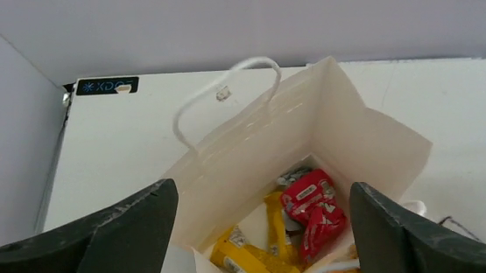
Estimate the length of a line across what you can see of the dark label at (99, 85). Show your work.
Actual size ≈ 11.3 cm
Edge pixels: (77, 87), (138, 84)
Size in pixels = sqrt((138 - 77)^2 + (87 - 84)^2) = 61 px
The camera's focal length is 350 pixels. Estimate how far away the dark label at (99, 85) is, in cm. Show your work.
Distance = focal length * actual size / size in pixels = 350 * 11.3 / 61 = 64.8 cm
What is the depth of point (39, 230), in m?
0.538
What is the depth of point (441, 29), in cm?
55.0
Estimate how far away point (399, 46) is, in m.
0.589
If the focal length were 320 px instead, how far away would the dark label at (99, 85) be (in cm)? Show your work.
Distance = focal length * actual size / size in pixels = 320 * 11.3 / 61 = 59.3 cm
